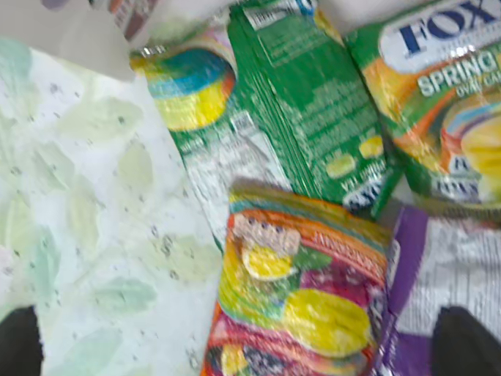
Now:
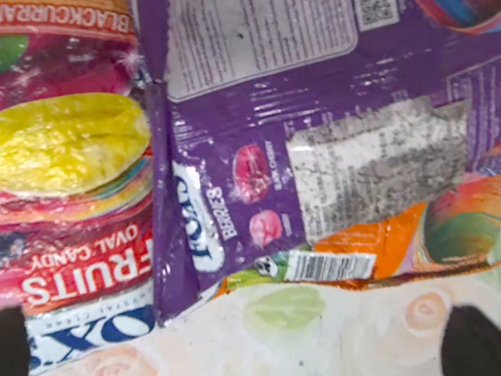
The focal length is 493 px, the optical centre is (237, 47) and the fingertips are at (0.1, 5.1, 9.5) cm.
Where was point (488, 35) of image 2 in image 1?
out of view
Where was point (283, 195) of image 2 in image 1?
out of view
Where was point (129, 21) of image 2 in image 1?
[383, 272]
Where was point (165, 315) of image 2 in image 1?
out of view
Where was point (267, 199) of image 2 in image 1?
out of view
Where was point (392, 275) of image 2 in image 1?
out of view
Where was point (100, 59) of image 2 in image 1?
[361, 285]
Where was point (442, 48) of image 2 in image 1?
out of view
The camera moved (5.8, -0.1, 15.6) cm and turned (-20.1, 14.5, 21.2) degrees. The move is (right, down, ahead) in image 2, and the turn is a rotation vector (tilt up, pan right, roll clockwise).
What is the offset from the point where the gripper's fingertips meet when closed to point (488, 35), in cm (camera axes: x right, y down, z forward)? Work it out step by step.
In image 1: out of view, so can't triangulate
Estimated depth ≈ 15.0 cm
Right of the camera = (x − centre x) × depth / focal length = (488 − 237) × 15.0 / 493 = 7.6 cm
Down from the camera = (y − centre y) × depth / focal length = (35 − 47) × 15.0 / 493 = -0.4 cm
From the fingertips = (right, down, depth) − fingertips = (7.6, -0.4, 15.0) − (0.1, 5.1, 9.5) = (7.5, -5.5, 5.5) cm
Between the fingers? no
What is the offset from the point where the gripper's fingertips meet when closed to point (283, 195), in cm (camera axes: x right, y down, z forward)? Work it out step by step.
In image 1: out of view, so can't triangulate
Estimated depth ≈ 15.7 cm
Right of the camera ≈ 1.5 cm
Down from the camera ≈ 4.4 cm
From the fingertips = (right, down, depth) − fingertips = (1.5, 4.4, 15.7) − (0.1, 5.1, 9.5) = (1.4, -0.7, 6.2) cm
Between the fingers? no
